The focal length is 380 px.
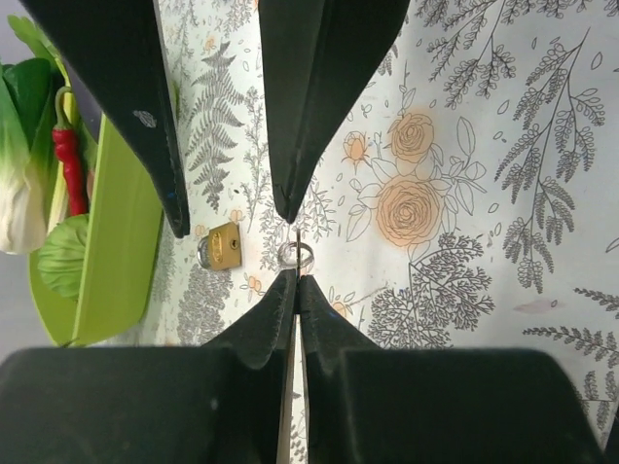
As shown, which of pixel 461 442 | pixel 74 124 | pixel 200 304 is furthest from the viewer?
pixel 74 124

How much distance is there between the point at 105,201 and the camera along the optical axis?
352mm

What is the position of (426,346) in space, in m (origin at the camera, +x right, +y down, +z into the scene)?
(0.062, 0.061, 0.202)

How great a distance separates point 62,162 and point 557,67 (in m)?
0.47

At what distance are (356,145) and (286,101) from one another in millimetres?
132

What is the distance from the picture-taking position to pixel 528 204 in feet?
0.56

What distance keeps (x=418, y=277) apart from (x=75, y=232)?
354mm

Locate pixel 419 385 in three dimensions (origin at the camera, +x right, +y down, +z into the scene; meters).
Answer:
(0.009, 0.013, 0.032)

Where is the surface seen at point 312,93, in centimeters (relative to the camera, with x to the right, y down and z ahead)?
(0.1, -3.6, 9.9)

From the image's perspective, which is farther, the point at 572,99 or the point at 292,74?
the point at 572,99

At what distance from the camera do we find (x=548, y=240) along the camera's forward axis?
6.54 inches

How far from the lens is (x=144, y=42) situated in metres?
0.08

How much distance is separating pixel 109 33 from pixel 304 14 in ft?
0.15

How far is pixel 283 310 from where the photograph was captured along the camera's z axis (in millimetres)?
102

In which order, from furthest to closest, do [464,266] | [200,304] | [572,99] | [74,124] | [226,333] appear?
[74,124]
[200,304]
[464,266]
[572,99]
[226,333]

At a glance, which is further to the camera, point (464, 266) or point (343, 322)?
point (464, 266)

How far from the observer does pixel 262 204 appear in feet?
0.99

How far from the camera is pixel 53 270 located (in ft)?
1.26

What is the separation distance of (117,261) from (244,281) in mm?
158

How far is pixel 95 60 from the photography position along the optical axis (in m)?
0.08

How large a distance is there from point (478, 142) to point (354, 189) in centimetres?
7.7

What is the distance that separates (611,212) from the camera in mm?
151

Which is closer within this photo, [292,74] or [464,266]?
[292,74]
